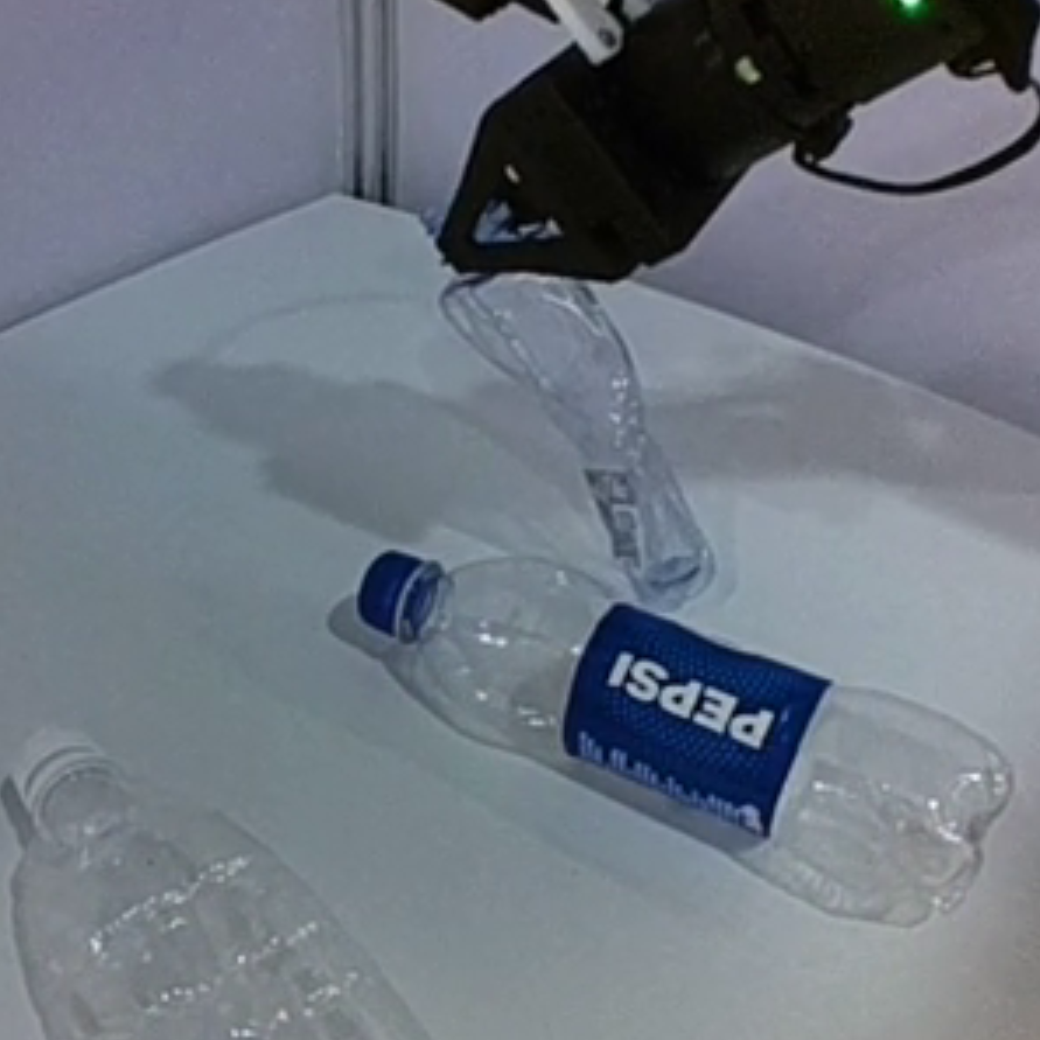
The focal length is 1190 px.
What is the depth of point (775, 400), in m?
0.613
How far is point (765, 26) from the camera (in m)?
0.276
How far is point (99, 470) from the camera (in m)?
0.555
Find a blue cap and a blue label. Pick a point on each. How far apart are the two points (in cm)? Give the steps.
Blue cap: at (400, 586), depth ≈ 43.2 cm
Blue label: at (698, 719), depth ≈ 35.5 cm
Offset across the image ≈ 9.9 cm
Depth offset = 43.2 − 35.5 = 7.7 cm
Total distance = √(offset across the image² + depth offset²) = √(9.9² + 7.7²) = 12.5 cm
